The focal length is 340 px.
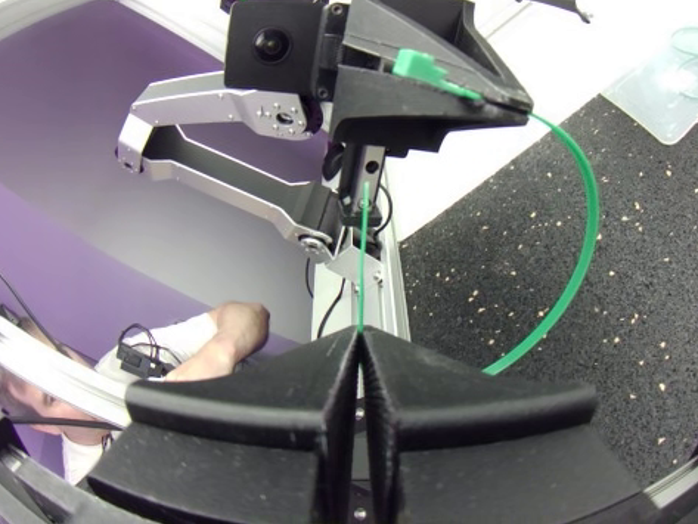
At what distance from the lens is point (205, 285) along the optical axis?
4.559 feet

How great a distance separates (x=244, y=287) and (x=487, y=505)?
158.5 cm

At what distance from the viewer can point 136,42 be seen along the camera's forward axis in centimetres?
143.1

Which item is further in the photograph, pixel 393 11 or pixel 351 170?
pixel 351 170

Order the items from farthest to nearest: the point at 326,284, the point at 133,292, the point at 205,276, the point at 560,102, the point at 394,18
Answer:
the point at 205,276 > the point at 133,292 > the point at 326,284 > the point at 560,102 > the point at 394,18

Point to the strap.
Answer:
[588, 188]

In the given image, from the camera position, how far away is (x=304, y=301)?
1742 mm

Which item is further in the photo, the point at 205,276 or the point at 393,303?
the point at 205,276

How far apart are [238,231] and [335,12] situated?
160.0 centimetres

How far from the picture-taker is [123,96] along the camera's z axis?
1.327m

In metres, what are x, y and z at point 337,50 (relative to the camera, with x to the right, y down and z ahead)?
(-0.006, -0.089, 0.121)

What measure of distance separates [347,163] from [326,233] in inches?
10.05

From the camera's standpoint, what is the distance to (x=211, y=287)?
1407 millimetres

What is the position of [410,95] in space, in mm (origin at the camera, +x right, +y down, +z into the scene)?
(16, -43, 79)

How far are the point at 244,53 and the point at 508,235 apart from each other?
1.031 ft

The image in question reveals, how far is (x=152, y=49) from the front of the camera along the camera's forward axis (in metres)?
1.506

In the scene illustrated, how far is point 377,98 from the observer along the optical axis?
0.093 meters

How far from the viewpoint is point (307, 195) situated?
0.411 metres
